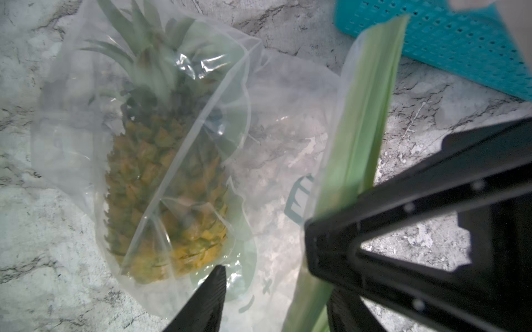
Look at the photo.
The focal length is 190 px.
I need to center on the teal basket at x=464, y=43. Shift left or right? Answer in JSON.
Answer:
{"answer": "right"}
The teal basket — how far ahead of the fingertips along the approach axis? [centimeters] Answer in JSON.
Answer:
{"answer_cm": 14.8}
Relative to the claw's center line in the wrist camera, how far up or down is the teal basket? [centimeters] Answer in JSON. Use signs: + is up.
Answer:
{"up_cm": 10.9}
